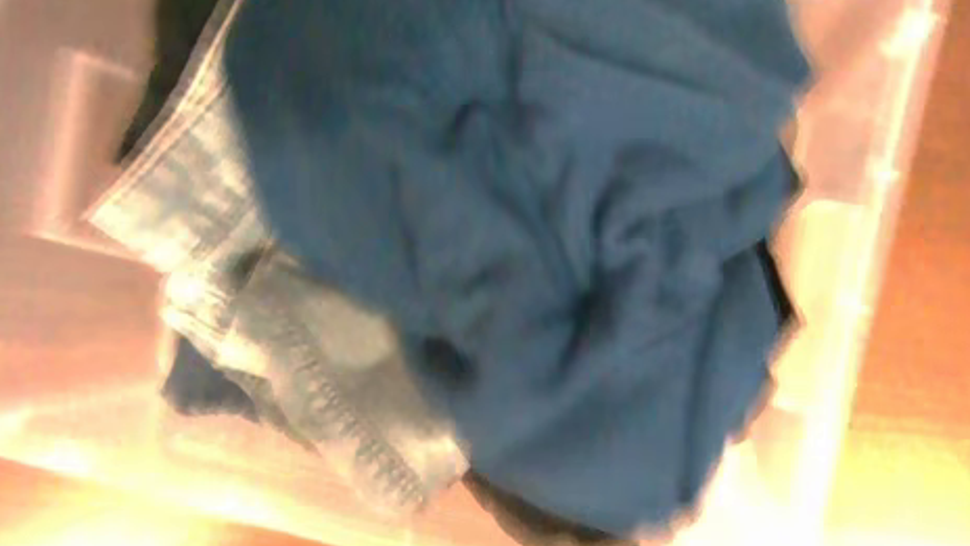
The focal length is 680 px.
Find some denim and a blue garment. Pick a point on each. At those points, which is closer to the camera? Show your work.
Denim: pixel (279, 329), depth ≈ 29.2 cm
Blue garment: pixel (571, 243), depth ≈ 26.0 cm
Depths: 26.0 < 29.2
Closer to the camera: blue garment
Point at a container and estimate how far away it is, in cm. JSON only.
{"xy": [872, 220], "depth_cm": 25.7}
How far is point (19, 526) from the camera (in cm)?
44.0
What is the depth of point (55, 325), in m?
0.35
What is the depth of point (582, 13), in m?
0.23
